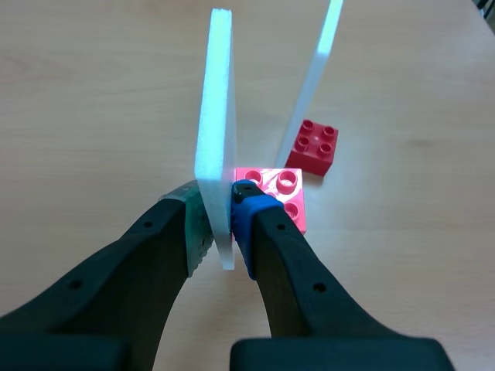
If the camera focused exactly on the held leaf card near x=216, y=108, would the dark red brick near x=312, y=144 be blurred because it lies behind the focus or in front of the focus?
behind the focus
If the held leaf card near x=216, y=108 were moved to the other side of the dark red brick near x=312, y=144, which way would it travel in the picture, left or right?
right
As the camera sees it, on which side, right or left, is the dark red brick near x=312, y=144 free to be touched without a sideways swipe also catching the held leaf card near x=216, y=108?
right
